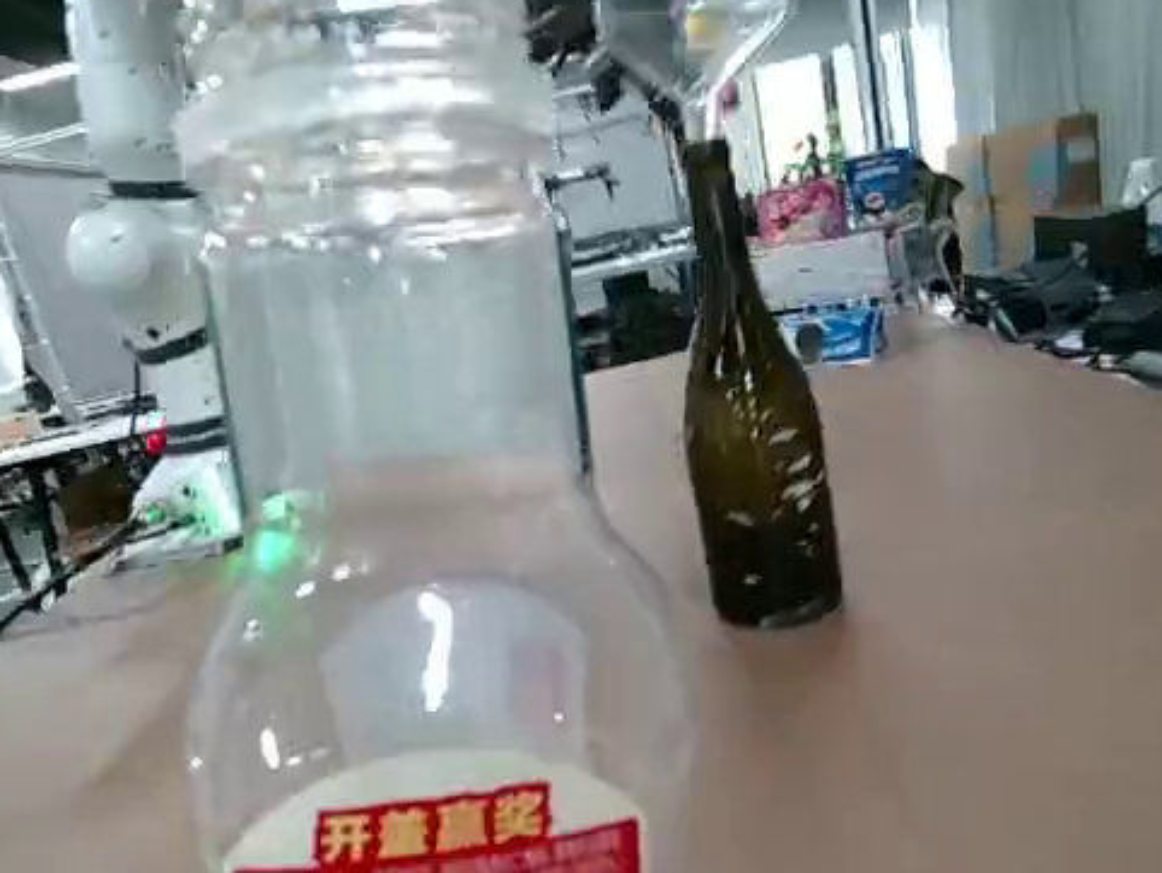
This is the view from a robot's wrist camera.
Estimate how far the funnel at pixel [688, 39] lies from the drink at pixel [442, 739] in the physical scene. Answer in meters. 0.53
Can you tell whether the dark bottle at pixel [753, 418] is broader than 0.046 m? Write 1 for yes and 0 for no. 1
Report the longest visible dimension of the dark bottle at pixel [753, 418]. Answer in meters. 0.29
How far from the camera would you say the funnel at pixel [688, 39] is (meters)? 0.51
